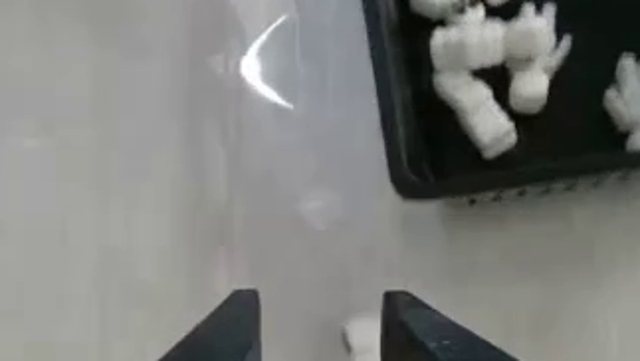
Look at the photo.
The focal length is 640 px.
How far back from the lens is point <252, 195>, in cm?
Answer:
22.5 cm
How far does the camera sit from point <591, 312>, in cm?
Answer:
19.2 cm
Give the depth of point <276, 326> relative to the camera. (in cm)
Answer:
20.6 cm
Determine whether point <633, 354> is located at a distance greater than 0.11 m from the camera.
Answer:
yes
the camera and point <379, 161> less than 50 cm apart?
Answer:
yes
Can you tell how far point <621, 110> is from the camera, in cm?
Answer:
20.1 cm
